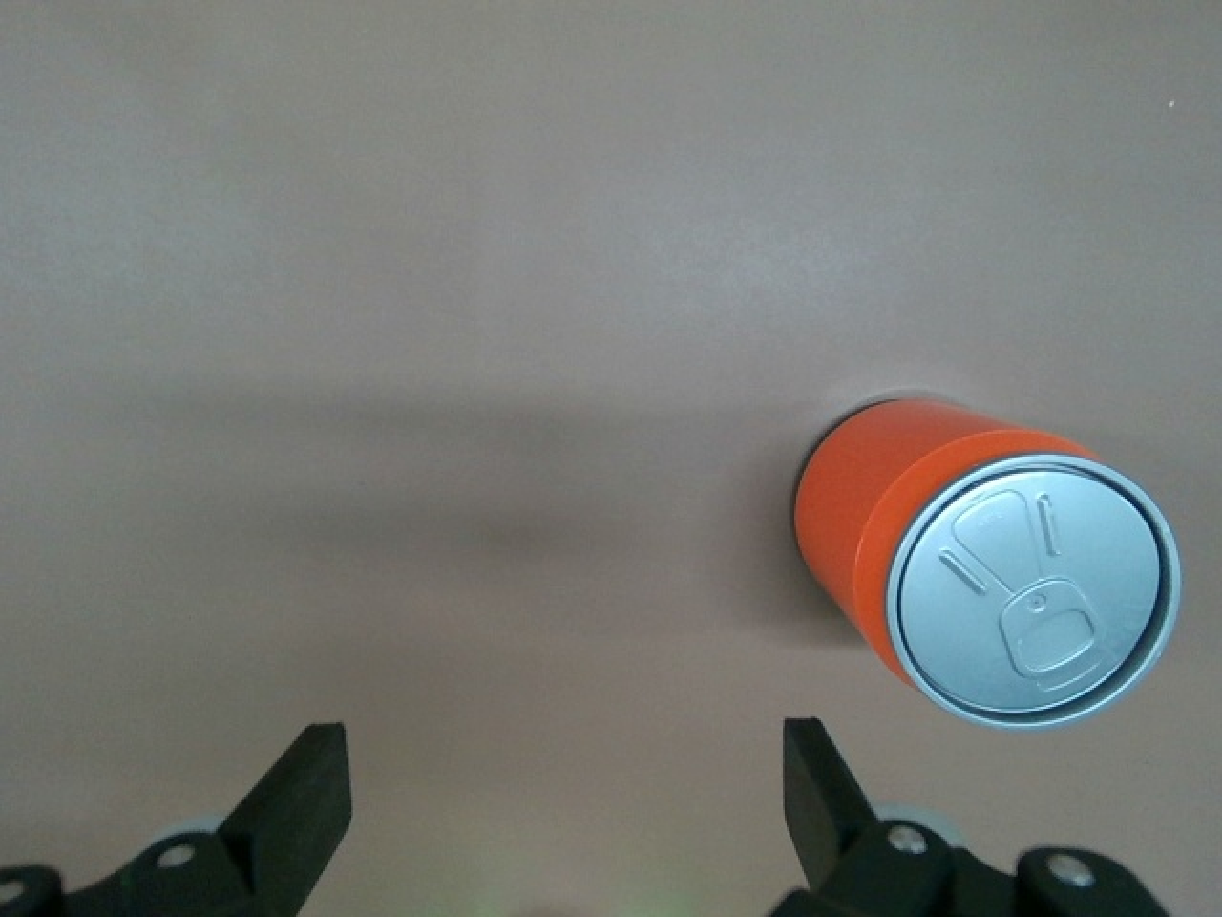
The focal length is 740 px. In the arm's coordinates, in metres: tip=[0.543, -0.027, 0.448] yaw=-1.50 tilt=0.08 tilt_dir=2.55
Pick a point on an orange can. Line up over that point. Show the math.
Orange can: at (1003, 568)
Spot straight below the gripper: (622, 437)
Offset right in the image ~ 0.220 m
Offset up in the image ~ -0.048 m
Image right, in the arm's axes = (cos(yaw), sin(yaw)) = (cos(-1.50), sin(-1.50)) = (0.071, -0.997)
Image up, in the arm's axes = (-sin(yaw), cos(yaw)) = (0.997, 0.071)
Move = offset right * image right + offset up * image up = 0.220 * (0.071, -0.997) + (-0.048) * (0.997, 0.071) = (-0.032, -0.223) m
New position = tip + move = (0.543, -0.027) + (-0.032, -0.223) = (0.511, -0.250) m
Length of the move = sqrt((-0.032)**2 + (-0.223)**2) = 0.225 m
Already lined up (within 0.02 m)? 0.225 >= 0.02, so no
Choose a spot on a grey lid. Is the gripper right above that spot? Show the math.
Grey lid: at (1033, 591)
Spot straight below the gripper: (622, 437)
Offset right in the image ~ 0.238 m
Offset up in the image ~ -0.061 m
Image right, in the arm's axes = (cos(yaw), sin(yaw)) = (cos(-1.50), sin(-1.50)) = (0.071, -0.997)
Image up, in the arm's axes = (-sin(yaw), cos(yaw)) = (0.997, 0.071)
Move = offset right * image right + offset up * image up = 0.238 * (0.071, -0.997) + (-0.061) * (0.997, 0.071) = (-0.044, -0.242) m
New position = tip + move = (0.543, -0.027) + (-0.044, -0.242) = (0.499, -0.269) m
Length of the move = sqrt((-0.044)**2 + (-0.242)**2) = 0.246 m
Lined up (within 0.02 m)? 0.246 >= 0.02, so no
